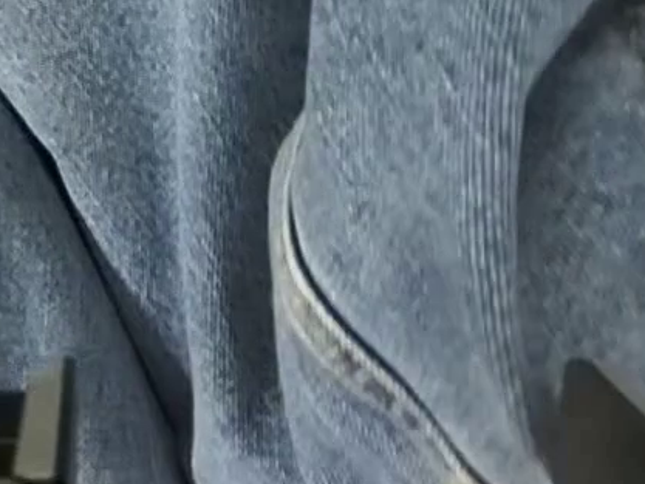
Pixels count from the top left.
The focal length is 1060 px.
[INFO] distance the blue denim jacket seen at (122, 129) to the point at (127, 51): 22 millimeters.
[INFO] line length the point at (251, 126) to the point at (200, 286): 44 millimeters.
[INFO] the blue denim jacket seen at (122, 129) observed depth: 293 millimeters.
